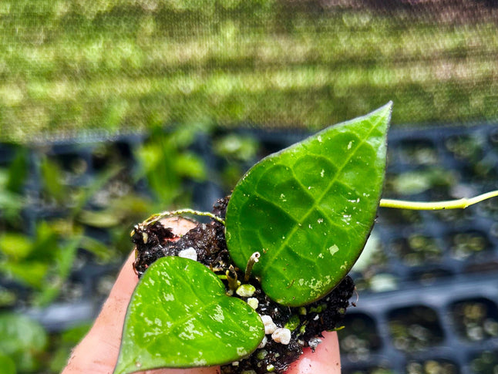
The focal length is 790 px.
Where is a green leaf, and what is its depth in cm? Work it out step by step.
Location: (311, 208)
Edges: (261, 282), (389, 103)
Size in the image = √((389 - 261)² + (282 - 103)²) = 220 px
Physical size ≈ 5.3 cm
Distance = focal length × physical size / size in the image = 790 × 5.3 / 220 = 19.0 cm
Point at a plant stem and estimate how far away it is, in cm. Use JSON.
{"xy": [444, 203], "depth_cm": 18.8}
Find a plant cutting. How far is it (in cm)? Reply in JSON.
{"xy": [263, 261], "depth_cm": 19.8}
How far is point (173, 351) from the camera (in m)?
0.163
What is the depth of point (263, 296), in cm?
20.3
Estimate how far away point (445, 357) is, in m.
0.289
